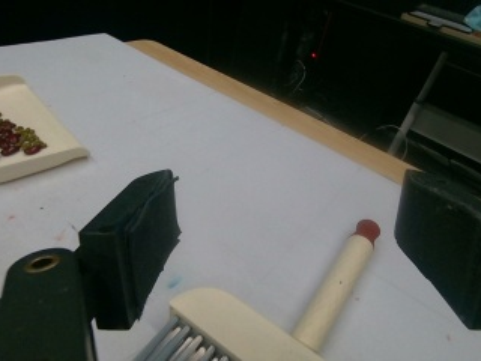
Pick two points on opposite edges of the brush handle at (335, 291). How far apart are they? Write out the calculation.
True size: about 2.0 cm
Edges: (322, 284), (347, 298)
Apparent size = sqrt((347 - 322)^2 + (298 - 284)^2) = 29 px
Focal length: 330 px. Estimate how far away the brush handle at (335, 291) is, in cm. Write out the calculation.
Distance = focal length * true size / apparent size = 330 * 2.0 / 29 = 22.8 cm
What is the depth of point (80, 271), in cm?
6.5
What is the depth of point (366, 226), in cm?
28.5
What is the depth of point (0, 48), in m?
0.46
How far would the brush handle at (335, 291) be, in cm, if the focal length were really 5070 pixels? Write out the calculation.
Distance = focal length * true size / apparent size = 5070 * 2.0 / 29 = 349.7 cm
